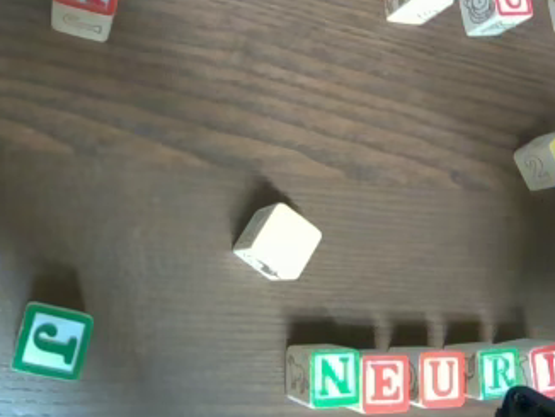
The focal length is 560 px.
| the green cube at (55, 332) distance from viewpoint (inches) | 9.8 |
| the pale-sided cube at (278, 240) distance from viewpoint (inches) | 11.3 |
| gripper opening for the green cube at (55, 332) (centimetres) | 3.0 |
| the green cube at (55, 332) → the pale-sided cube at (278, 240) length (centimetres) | 11.8 |
